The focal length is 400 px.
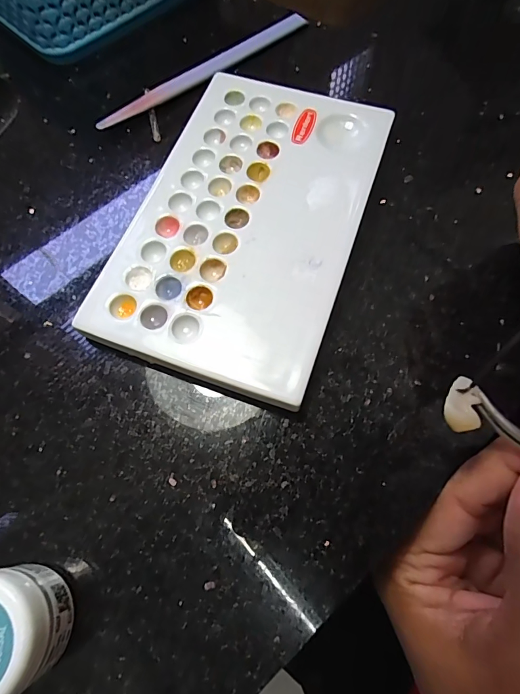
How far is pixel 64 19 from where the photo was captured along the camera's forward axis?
210 mm

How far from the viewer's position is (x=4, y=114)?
213 mm

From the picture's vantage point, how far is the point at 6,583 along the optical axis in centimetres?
10.8

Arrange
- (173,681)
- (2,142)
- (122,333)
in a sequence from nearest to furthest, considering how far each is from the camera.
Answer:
(173,681) < (122,333) < (2,142)

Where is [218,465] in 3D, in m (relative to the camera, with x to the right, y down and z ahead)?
(-0.015, 0.043, 0.143)

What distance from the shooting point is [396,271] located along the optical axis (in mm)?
173

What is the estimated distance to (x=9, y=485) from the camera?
141mm

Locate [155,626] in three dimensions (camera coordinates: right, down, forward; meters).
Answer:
(-0.033, 0.089, 0.124)

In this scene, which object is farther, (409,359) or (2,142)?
(2,142)

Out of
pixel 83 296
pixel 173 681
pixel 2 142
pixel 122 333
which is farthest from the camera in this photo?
pixel 2 142

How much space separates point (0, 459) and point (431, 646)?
0.542ft

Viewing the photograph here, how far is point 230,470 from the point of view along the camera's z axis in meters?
0.142

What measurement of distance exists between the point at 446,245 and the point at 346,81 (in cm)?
105.4

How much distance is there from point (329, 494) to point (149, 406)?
75 millimetres

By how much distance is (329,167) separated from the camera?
0.604 feet

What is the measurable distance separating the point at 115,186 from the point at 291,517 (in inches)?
6.68

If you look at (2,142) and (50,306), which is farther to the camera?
(2,142)

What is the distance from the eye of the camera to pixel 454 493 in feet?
0.442

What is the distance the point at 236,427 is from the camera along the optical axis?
149 millimetres

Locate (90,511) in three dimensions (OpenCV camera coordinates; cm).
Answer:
(-5.9, 5.8, 13.8)

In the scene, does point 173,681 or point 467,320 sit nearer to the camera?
point 173,681

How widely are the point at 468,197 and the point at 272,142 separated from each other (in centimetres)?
9.6

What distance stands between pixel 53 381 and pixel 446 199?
0.625 feet
